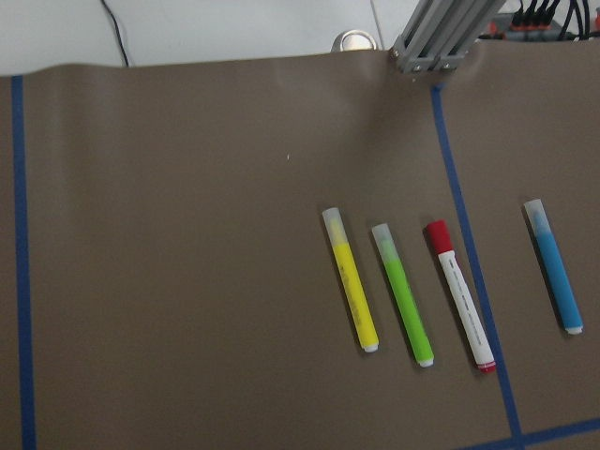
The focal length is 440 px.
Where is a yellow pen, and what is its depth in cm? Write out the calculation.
Location: (344, 260)
Edge pixels: (330, 209), (372, 351)
Apparent size = √((372 - 330)² + (351 - 209)²) = 148 px
Actual size ≈ 13.6 cm
Depth = focal length · actual size / apparent size = 440 · 13.6 / 148 = 40.4 cm
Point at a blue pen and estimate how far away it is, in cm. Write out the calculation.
Location: (548, 248)
Edge pixels: (532, 200), (576, 334)
Apparent size = √((576 - 532)² + (334 - 200)²) = 141 px
Actual size ≈ 13.9 cm
Depth = focal length · actual size / apparent size = 440 · 13.9 / 141 = 43.4 cm
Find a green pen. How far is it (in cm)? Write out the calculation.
Location: (417, 337)
Edge pixels: (379, 225), (427, 365)
Apparent size = √((427 - 379)² + (365 - 225)²) = 148 px
Actual size ≈ 13.6 cm
Depth = focal length · actual size / apparent size = 440 · 13.6 / 148 = 40.4 cm
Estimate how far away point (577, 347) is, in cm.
43.5
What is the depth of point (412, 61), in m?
0.438
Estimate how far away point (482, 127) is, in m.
0.450
